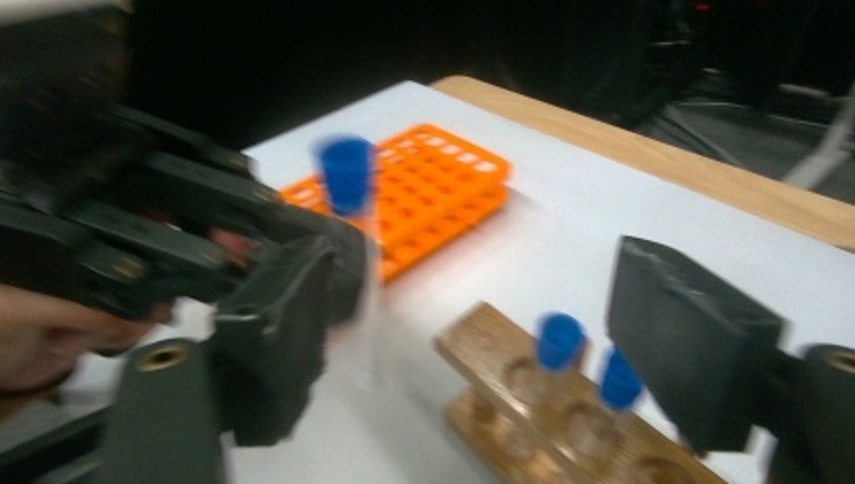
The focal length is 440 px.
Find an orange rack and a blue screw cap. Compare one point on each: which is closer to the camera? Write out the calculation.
Orange rack: pixel (440, 176), depth ≈ 37.7 cm
Blue screw cap: pixel (622, 386), depth ≈ 14.1 cm
Depths: 14.1 < 37.7
Closer: blue screw cap
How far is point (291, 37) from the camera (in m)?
1.149
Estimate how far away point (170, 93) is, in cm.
97.1
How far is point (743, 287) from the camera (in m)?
0.316
